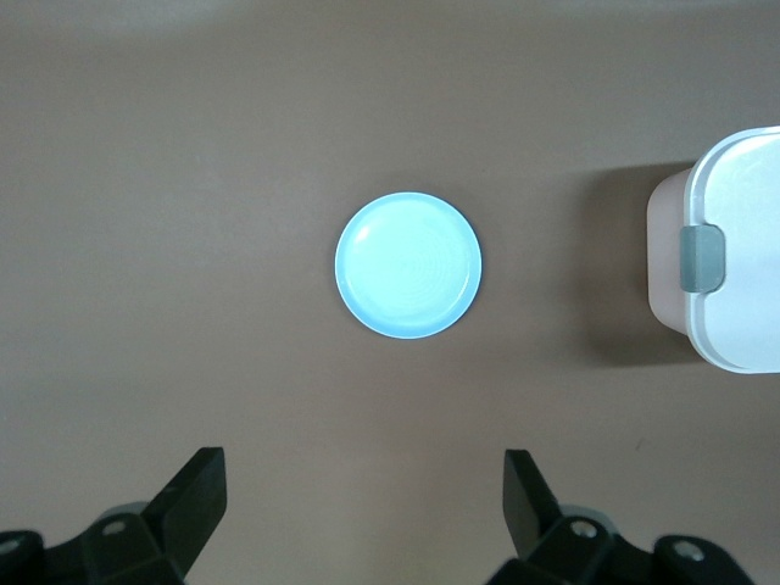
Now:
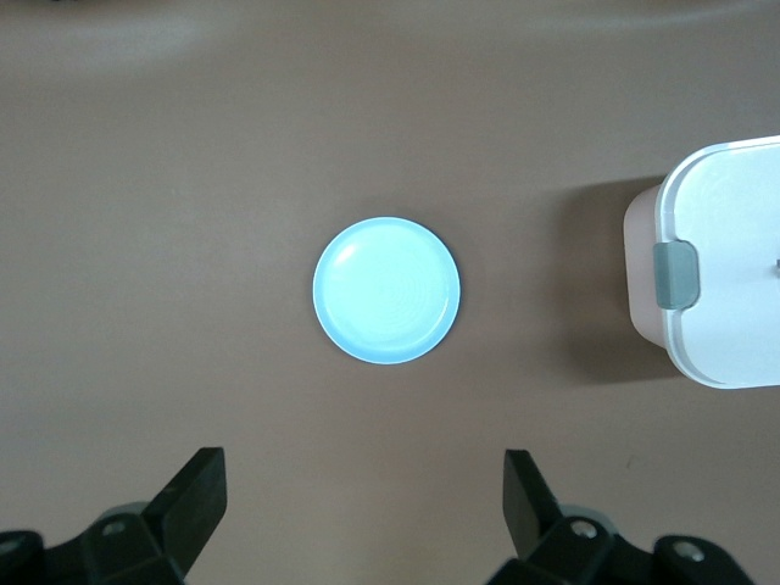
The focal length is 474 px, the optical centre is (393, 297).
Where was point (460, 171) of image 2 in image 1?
[486, 148]
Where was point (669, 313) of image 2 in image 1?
[693, 297]
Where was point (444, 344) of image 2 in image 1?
[462, 321]
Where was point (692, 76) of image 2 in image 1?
[726, 59]
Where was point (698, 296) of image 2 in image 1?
[724, 280]
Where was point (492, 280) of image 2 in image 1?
[514, 260]
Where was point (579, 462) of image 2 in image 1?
[590, 442]
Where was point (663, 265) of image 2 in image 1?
[690, 248]
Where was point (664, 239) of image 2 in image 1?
[692, 223]
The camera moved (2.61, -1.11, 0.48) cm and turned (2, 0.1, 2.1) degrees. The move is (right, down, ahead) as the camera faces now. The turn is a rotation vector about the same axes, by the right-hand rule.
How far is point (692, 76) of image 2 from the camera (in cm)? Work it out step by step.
Match in image 1: (726, 59)
Lens distortion: small
With the camera's turn undone = (726, 59) rotated by (-2, -0.1, -2.1) degrees = (711, 68)
Disparity in x = 711 - 692 = 19 px
Pixels from centre = 711 - 393 = 318 px
Depth = (focal length × move right - pixels from centre × move ahead) / disparity = (474 × 2.61 - 318 × 0.48) / 19 = (1237.14 - 152.64) / 19 = 1084.5 / 19 = 57.1 cm
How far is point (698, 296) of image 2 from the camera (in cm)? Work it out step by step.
Match in image 1: (724, 280)
Lens distortion: small
With the camera's turn undone = (724, 280) rotated by (-2, -0.1, -2.1) degrees = (722, 284)
Disparity in x = 722 - 698 = 24 px
Pixels from centre = 722 - 393 = 329 px
Depth = (focal length × move right - pixels from centre × move ahead) / disparity = (474 × 2.61 - 329 × 0.48) / 24 = (1237.14 - 157.92) / 24 = 1079.22 / 24 = 45.0 cm
